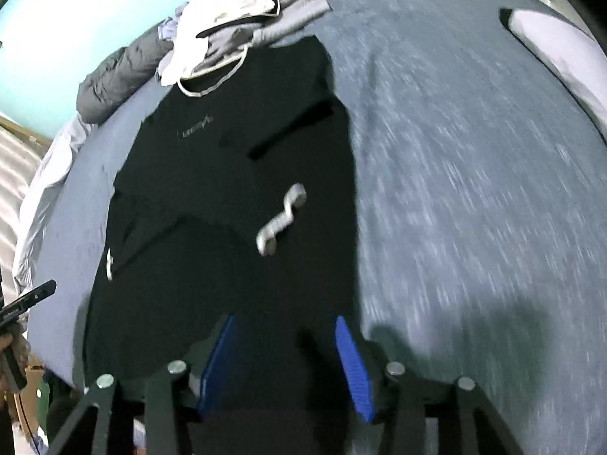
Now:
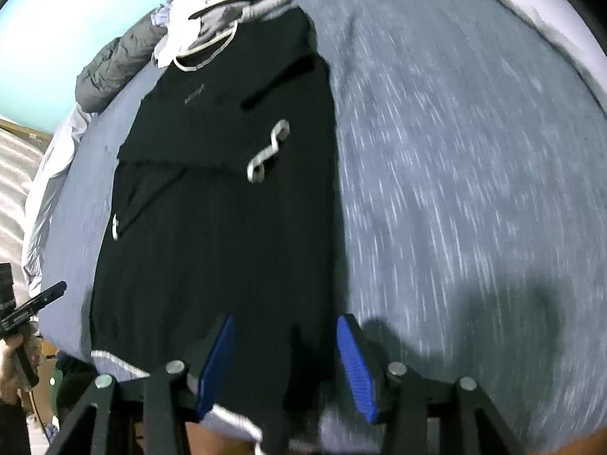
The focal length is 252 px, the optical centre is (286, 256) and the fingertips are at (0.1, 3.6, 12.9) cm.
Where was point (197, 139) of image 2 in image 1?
[200, 186]
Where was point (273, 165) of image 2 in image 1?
[286, 232]
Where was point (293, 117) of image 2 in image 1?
[309, 176]
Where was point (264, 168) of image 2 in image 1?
[276, 239]
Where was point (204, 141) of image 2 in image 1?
[207, 190]
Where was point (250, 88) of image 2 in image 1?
[260, 133]
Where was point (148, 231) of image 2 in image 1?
[145, 277]
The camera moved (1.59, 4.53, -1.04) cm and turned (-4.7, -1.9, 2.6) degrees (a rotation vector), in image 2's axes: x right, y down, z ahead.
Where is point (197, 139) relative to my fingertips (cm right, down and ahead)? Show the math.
Match in image 1: (200, 186)
Lens distortion: too large to triangulate
Estimated depth ≈ 26.5 cm
Right of the camera ≈ -10.6 cm
Down from the camera ≈ -14.0 cm
From the fingertips = (right, down, depth) − fingertips = (-10.6, -14.0, 26.5) − (0.1, 3.6, 12.9) = (-10.7, -17.6, 13.6) cm
Would closing now pinch that exact spot? no
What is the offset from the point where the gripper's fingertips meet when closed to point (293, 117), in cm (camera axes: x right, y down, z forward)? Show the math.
Match in image 1: (309, 176)
Lens distortion: too large to triangulate
Estimated depth ≈ 20.2 cm
Right of the camera ≈ 0.7 cm
Down from the camera ≈ -12.6 cm
From the fingertips = (right, down, depth) − fingertips = (0.7, -12.6, 20.2) − (0.1, 3.6, 12.9) = (0.6, -16.2, 7.3) cm
Would closing now pinch that exact spot? no
